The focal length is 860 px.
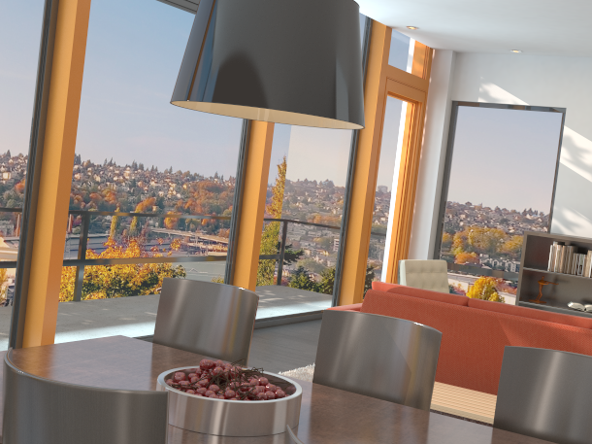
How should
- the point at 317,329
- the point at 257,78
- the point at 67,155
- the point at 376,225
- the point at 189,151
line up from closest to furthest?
1. the point at 257,78
2. the point at 67,155
3. the point at 189,151
4. the point at 317,329
5. the point at 376,225

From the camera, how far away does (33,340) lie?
18.9 ft

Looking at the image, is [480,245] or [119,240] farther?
[480,245]

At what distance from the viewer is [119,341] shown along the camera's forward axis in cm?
347

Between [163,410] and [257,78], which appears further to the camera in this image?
[257,78]

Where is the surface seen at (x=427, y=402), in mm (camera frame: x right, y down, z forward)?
(450, 618, 2920)

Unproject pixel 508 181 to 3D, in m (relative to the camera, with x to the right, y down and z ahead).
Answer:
(2.47, -0.48, 9.87)

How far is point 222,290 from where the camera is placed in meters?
3.56

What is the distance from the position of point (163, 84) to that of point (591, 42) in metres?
4.44

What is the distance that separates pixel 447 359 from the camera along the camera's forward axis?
5.06m

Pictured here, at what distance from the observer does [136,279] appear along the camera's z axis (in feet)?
21.9

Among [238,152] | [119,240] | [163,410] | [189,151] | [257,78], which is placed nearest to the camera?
[163,410]

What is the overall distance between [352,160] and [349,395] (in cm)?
638

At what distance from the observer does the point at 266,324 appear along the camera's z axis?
817 cm

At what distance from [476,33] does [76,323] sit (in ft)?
16.6

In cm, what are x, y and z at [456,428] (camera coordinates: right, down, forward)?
(50, 65, 267)

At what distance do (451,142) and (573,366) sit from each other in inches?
301

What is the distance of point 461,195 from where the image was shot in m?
10.2

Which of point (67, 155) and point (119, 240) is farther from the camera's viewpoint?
point (119, 240)

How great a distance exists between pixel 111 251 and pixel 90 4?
5.71 ft

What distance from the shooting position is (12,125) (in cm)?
556

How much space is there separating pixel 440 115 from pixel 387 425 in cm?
786

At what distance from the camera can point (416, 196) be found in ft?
33.9
